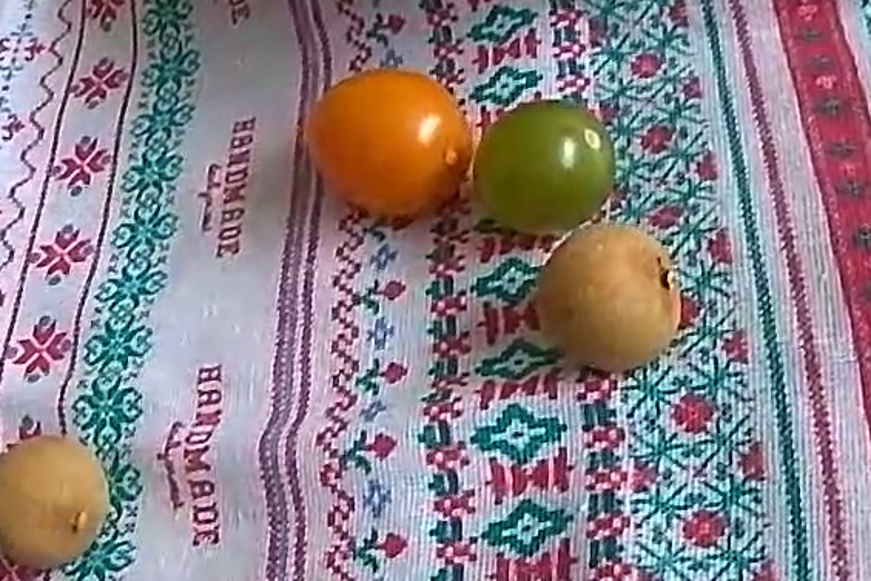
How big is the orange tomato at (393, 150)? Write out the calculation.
Physical span ≈ 3.3 cm
Edges: (356, 75), (426, 215)
Span in the image = √((426 − 356)² + (215 − 75)²) = 157 px
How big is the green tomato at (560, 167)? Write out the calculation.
Physical span ≈ 2.7 cm
Edges: (474, 167), (614, 167)
Span in the image = 614 − 474 = 140 px
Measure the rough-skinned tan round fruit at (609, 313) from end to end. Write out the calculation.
Physical span ≈ 2.6 cm
Edges: (589, 225), (624, 372)
Span in the image = √((624 − 589)² + (372 − 225)²) = 151 px
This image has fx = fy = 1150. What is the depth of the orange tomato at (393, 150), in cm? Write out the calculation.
Depth = focal length × physical span / span in the image = 1150 × 3.3 / 157 = 24.2 cm
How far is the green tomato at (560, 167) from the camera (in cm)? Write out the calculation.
Depth = focal length × physical span / span in the image = 1150 × 2.7 / 140 = 22.2 cm
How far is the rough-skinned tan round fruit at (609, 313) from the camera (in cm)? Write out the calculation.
Depth = focal length × physical span / span in the image = 1150 × 2.6 / 151 = 19.8 cm
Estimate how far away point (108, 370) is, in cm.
25.0
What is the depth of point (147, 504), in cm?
23.4
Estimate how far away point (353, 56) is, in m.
0.267
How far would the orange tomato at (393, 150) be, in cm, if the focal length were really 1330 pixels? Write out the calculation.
Depth = focal length × physical span / span in the image = 1330 × 3.3 / 157 = 28.0 cm
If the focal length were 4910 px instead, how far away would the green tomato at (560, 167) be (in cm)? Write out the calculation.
Depth = focal length × physical span / span in the image = 4910 × 2.7 / 140 = 94.7 cm
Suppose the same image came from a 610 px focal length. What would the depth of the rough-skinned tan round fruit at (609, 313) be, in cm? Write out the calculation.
Depth = focal length × physical span / span in the image = 610 × 2.6 / 151 = 10.5 cm
